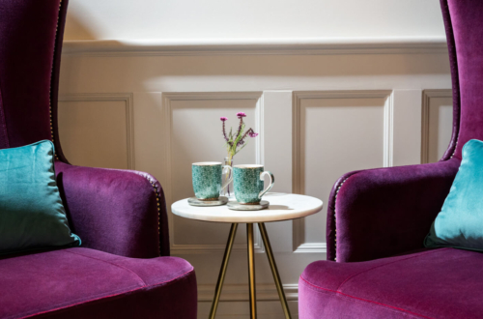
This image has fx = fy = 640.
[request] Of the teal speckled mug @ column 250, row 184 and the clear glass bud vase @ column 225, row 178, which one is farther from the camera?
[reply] The clear glass bud vase
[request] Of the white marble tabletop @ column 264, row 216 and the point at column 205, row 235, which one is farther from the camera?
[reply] The point at column 205, row 235
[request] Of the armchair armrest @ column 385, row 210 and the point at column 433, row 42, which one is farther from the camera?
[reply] The point at column 433, row 42
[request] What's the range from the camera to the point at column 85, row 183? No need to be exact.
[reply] ~165 centimetres
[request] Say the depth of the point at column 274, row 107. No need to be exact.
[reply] ~211 centimetres
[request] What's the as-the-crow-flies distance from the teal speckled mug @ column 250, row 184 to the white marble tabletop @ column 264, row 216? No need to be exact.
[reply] ~11 centimetres
